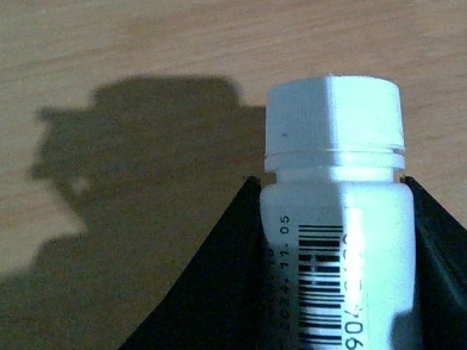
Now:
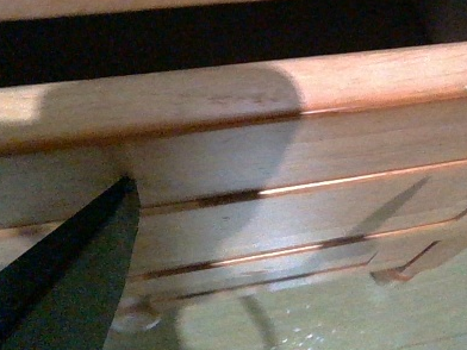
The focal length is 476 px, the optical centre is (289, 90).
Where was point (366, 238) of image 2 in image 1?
out of view
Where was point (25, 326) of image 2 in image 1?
on the gripper
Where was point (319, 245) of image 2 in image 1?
out of view
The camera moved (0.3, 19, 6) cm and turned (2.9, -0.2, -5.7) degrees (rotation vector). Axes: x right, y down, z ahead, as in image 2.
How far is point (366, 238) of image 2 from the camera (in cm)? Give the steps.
Same point in image 1: out of view, so can't triangulate
Depth by eye ≈ 18.1 cm
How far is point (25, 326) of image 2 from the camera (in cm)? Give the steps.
Same point in image 1: it moves with the camera, so can't triangulate
Depth by eye ≈ 6.5 cm
